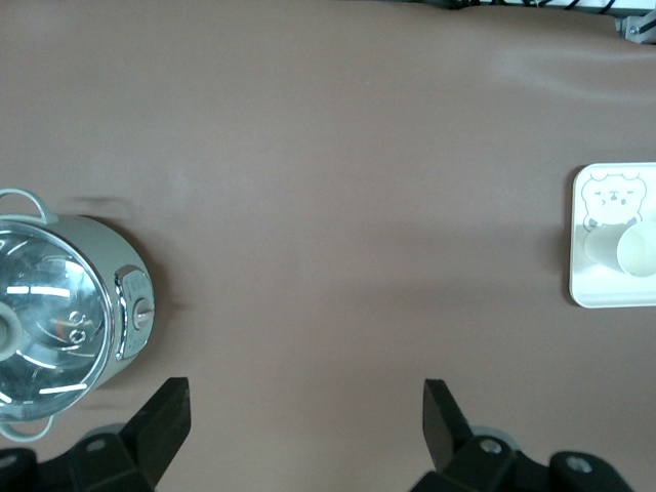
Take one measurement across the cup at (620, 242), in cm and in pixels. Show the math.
Physical size ≈ 6.7 cm
Opposite edges: (620, 224), (620, 271)
Size in the image = 271 - 224 = 47 px
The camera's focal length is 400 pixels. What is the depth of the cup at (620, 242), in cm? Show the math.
Distance from the camera = focal length · physical size / size in the image = 400 · 6.7 / 47 = 57.0 cm
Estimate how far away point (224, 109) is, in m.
0.575
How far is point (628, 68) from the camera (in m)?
0.589
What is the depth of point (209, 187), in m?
0.585
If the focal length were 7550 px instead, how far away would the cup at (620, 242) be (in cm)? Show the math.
Distance from the camera = focal length · physical size / size in the image = 7550 · 6.7 / 47 = 1076.3 cm
